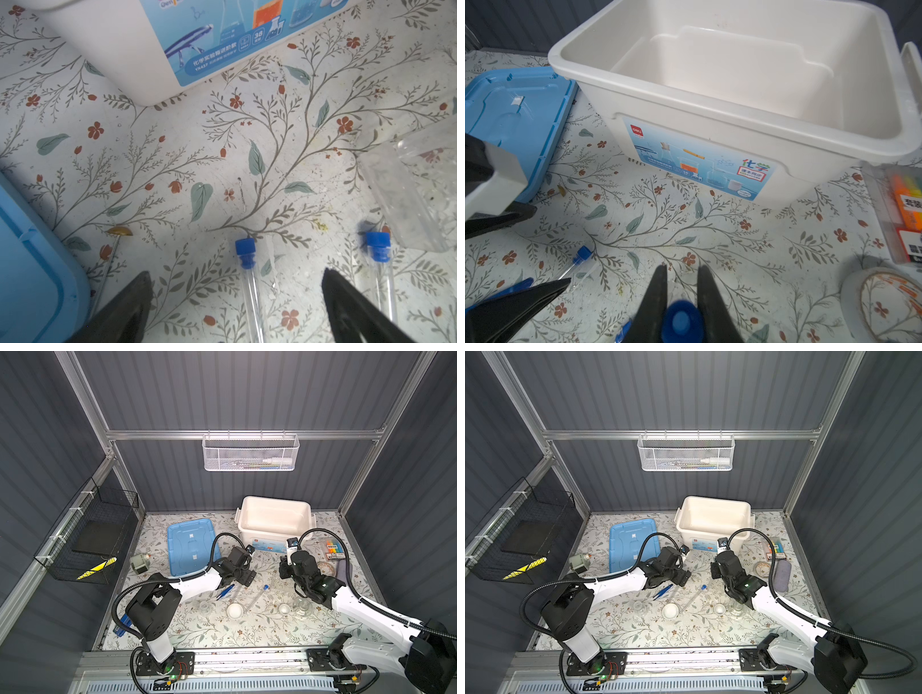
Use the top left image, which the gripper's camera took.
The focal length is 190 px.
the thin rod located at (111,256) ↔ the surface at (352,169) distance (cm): 22
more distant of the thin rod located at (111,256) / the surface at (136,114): surface at (136,114)
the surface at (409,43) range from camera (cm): 19
